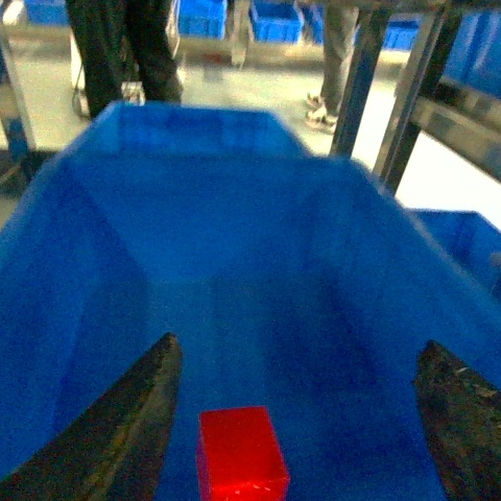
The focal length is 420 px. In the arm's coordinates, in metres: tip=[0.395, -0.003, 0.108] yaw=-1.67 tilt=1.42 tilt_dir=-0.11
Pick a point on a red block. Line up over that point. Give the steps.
Red block: pixel (241, 467)
Where the gripper would land: below the picture
Error right in the picture: about -0.007 m
Error up in the picture: about 0.011 m
Picture right, in the arm's axes = (cos(yaw), sin(yaw)) = (cos(-1.67), sin(-1.67)) = (-0.099, -0.995)
Picture up, in the arm's axes = (-sin(yaw), cos(yaw)) = (0.995, -0.099)
Move = error right * picture right + error up * picture up = -0.007 * (-0.099, -0.995) + 0.011 * (0.995, -0.099) = (0.012, 0.006) m
Goal = tip + move = (0.395, -0.003) + (0.012, 0.006) = (0.407, 0.003) m
Length of the move = sqrt(0.012^2 + 0.006^2) = 0.013 m
Lined up already (within 0.02 m)? 0.013 < 0.02, so yes
